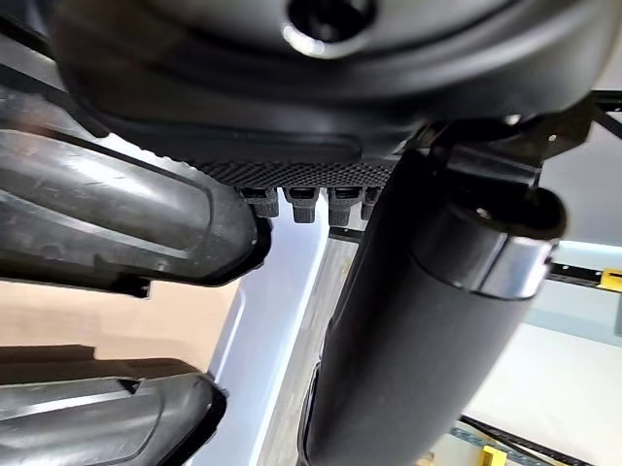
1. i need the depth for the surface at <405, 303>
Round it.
Roughly 6 cm from the viewpoint.
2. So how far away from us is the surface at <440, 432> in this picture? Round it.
Roughly 8 cm from the viewpoint.
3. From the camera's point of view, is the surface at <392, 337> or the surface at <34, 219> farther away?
My answer is the surface at <34, 219>.
